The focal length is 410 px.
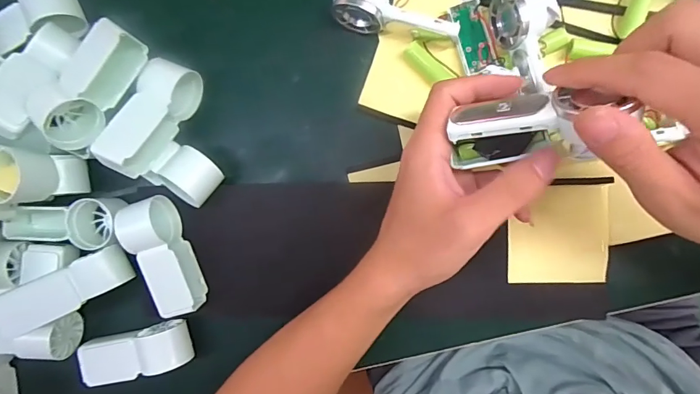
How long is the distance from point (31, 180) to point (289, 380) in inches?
9.33

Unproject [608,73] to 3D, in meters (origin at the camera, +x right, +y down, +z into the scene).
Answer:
(0.122, -0.058, 0.194)

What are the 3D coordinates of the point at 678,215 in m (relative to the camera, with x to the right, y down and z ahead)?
(0.157, 0.009, 0.196)

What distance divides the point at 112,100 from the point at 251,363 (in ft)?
0.719

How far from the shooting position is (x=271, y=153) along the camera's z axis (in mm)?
341

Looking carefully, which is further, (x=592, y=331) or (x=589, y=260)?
(x=592, y=331)

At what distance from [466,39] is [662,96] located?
0.162 metres

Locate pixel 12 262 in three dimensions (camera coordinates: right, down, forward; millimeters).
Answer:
(-273, 53, 332)

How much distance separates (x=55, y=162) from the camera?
1.054 feet

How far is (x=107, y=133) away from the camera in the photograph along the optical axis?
28.9cm

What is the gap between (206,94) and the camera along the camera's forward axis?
34.1cm

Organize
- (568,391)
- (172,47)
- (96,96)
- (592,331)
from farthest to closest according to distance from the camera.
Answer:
(592,331), (568,391), (172,47), (96,96)

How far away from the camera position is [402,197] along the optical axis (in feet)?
0.815

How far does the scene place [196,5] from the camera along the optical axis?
0.333 meters

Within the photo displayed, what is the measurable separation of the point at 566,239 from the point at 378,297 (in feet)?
0.541

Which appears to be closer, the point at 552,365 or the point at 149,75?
the point at 149,75

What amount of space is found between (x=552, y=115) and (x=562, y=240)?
0.468 feet

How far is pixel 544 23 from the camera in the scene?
0.925 ft

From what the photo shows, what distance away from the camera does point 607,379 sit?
37.2 centimetres

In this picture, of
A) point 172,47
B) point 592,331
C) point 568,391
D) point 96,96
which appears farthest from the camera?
point 592,331

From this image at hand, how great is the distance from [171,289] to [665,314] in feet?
1.648

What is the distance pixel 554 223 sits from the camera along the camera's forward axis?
12.35 inches
